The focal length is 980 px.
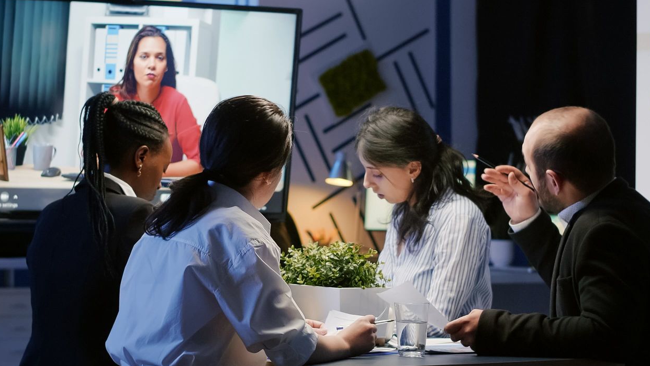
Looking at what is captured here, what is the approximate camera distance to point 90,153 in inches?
89.9

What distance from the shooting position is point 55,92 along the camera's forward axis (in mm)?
4283

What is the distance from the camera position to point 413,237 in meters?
2.81

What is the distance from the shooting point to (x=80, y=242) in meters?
2.12

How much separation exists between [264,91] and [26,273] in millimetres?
2199

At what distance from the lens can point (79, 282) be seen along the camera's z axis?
6.86 ft

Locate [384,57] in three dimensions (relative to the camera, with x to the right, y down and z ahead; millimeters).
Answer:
(371, -774, 6082)

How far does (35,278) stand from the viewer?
2174mm

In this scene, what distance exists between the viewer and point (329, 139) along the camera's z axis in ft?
19.6

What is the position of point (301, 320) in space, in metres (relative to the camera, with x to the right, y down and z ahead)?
(-0.04, 0.25, 1.76)

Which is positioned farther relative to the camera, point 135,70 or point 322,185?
point 322,185

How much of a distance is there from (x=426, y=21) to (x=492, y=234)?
1.49 meters

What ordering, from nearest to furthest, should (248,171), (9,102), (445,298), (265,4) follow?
1. (248,171)
2. (445,298)
3. (9,102)
4. (265,4)

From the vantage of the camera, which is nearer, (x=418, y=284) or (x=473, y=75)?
(x=418, y=284)

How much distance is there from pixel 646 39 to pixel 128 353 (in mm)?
2163

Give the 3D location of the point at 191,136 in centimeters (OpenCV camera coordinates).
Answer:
(-59, -20, 430)

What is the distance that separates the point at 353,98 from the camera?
19.6 feet

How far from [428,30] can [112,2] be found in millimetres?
2436

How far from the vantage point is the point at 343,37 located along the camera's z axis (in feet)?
19.8

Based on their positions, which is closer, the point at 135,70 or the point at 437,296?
the point at 437,296

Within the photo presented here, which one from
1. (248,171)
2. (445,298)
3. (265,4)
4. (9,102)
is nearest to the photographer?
(248,171)

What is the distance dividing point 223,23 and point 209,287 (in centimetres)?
281

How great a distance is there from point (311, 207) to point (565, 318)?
4.05 m
